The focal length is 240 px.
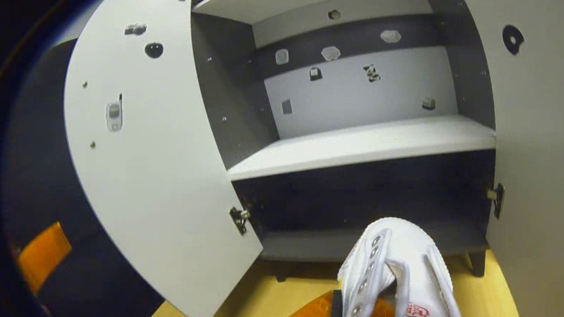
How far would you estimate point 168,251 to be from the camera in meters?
0.28

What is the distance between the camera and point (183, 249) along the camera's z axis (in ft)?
1.01

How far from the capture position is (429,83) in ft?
1.49

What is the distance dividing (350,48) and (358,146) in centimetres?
34.1

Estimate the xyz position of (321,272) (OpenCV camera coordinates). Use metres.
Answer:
(0.085, 0.316, 0.498)

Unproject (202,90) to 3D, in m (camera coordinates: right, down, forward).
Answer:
(-0.161, -0.149, 0.415)

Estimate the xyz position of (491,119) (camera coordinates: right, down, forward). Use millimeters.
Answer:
(312, -86, 243)

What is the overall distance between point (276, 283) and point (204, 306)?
25.9 centimetres

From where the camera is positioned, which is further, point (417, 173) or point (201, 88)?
point (417, 173)

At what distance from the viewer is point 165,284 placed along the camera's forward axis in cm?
25.6

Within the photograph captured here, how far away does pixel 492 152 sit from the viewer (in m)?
0.24

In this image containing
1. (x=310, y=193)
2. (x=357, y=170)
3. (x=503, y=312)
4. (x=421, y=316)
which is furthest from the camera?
(x=310, y=193)

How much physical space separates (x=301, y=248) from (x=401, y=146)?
0.976ft

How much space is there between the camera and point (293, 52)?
585mm

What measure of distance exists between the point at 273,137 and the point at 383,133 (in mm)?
320

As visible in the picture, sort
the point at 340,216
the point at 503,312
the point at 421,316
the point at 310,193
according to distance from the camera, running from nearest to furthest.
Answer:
the point at 421,316 → the point at 503,312 → the point at 340,216 → the point at 310,193

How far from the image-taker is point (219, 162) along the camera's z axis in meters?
0.42

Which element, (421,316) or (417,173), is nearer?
(421,316)

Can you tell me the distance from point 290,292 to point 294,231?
0.17m

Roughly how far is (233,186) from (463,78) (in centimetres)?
53.2

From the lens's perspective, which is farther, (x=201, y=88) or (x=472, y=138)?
(x=201, y=88)

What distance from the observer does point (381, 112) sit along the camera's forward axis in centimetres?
53.6

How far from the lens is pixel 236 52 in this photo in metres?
0.53
